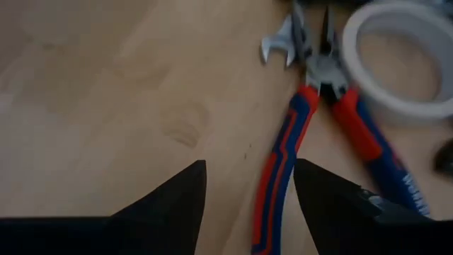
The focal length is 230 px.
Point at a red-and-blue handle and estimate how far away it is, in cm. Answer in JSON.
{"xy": [393, 180], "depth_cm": 13.9}
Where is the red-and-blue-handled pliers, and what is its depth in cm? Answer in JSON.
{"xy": [326, 84], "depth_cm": 16.4}
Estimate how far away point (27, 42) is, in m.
0.175
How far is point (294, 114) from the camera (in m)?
0.153
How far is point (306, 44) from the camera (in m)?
0.177
